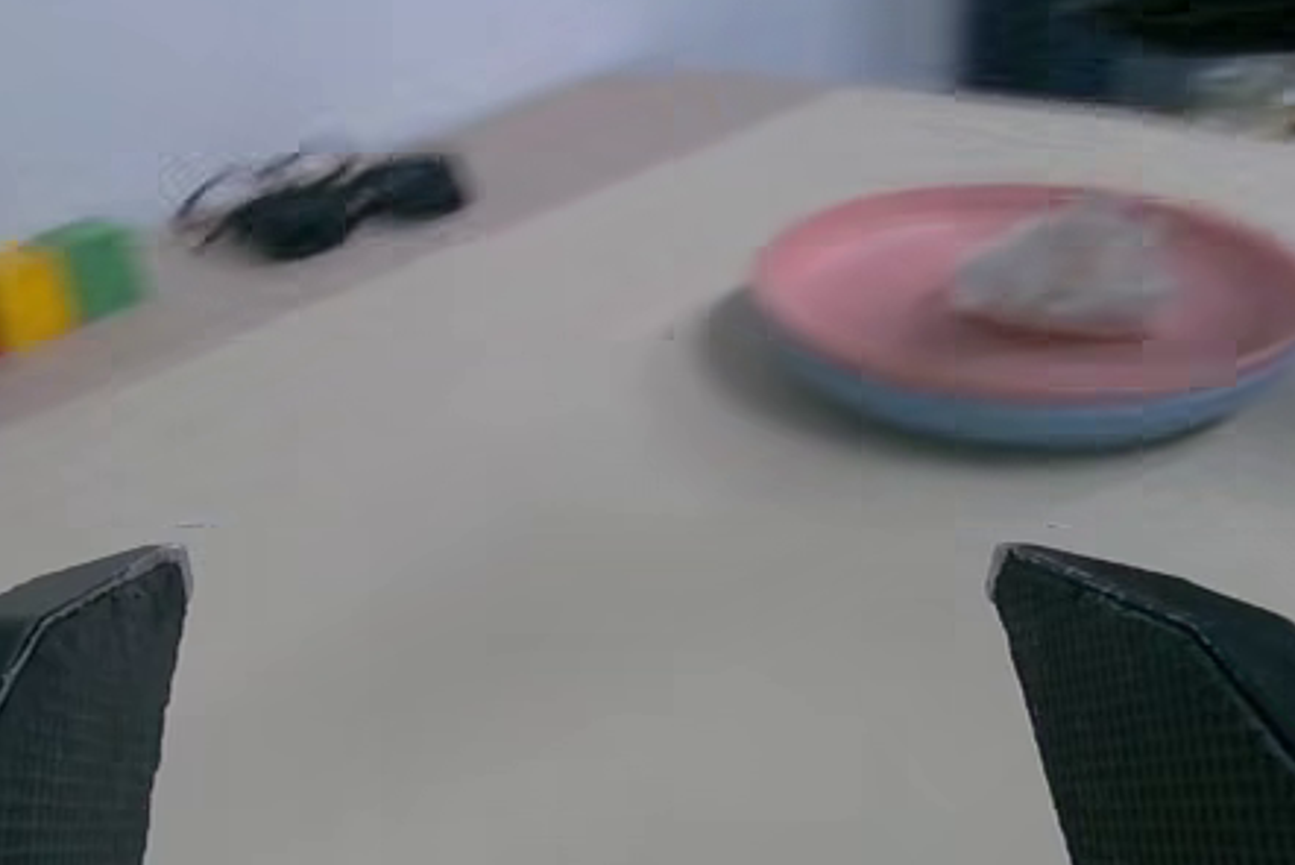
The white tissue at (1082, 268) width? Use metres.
Looks like 0.047 m.
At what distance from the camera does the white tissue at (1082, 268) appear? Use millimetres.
I'd estimate 406 mm.
